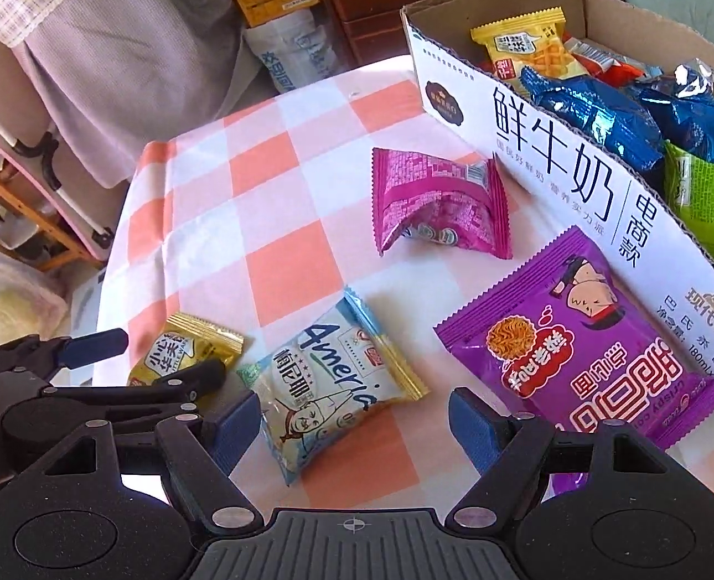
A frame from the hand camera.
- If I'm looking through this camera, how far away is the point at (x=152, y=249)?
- approximately 30.4 centimeters
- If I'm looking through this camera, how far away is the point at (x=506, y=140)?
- approximately 21.1 centimeters
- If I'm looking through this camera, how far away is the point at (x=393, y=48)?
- approximately 53.3 centimeters
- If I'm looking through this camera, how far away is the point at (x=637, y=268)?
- approximately 16.0 centimeters
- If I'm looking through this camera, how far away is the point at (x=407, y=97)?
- approximately 30.4 centimeters
